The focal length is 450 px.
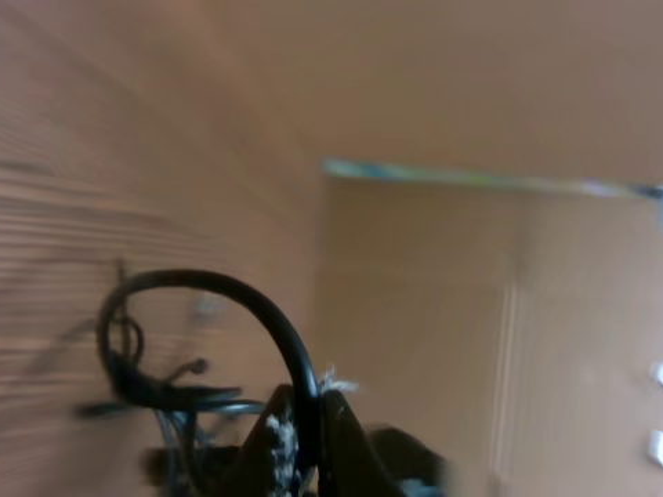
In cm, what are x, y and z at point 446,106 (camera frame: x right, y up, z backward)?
(17.4, 21.5, -68.6)

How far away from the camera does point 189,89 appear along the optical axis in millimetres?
494

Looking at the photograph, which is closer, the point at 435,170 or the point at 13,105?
the point at 13,105

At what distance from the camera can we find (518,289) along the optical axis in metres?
0.946

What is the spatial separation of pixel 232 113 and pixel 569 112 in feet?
1.579

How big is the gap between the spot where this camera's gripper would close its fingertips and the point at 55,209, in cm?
32.2

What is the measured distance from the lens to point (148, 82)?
0.425 meters

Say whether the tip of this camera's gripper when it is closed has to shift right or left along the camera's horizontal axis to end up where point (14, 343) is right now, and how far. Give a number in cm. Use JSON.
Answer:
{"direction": "left", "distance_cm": 22.2}

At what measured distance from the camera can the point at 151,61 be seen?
427mm

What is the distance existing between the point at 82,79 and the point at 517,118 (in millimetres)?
598

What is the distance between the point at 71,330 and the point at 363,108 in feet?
1.769

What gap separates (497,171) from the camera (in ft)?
3.072

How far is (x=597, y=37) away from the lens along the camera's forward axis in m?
0.495

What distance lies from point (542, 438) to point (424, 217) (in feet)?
1.654

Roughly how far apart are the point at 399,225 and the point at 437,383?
349 mm

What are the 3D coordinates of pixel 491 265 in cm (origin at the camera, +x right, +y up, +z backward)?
(33.8, -3.7, -96.5)

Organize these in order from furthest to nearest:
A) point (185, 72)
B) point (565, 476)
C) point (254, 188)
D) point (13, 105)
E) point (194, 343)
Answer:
point (565, 476) → point (254, 188) → point (194, 343) → point (185, 72) → point (13, 105)

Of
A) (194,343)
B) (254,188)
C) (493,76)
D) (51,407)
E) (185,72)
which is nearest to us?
(51,407)

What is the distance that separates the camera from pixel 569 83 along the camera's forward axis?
58.6cm

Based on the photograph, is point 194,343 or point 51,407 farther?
point 194,343

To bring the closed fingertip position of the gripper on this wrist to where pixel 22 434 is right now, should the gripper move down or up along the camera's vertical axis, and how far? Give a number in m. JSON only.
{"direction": "down", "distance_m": 0.104}

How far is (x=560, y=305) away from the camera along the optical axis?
0.924 metres

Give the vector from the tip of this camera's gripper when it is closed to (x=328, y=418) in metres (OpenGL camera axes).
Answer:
(0.004, 0.005, 0.019)

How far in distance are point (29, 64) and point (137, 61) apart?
0.390 ft

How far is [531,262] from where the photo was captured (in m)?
0.950

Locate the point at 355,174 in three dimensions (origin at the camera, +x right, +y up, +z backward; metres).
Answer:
(0.056, 0.175, -1.067)

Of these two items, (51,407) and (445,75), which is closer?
(51,407)
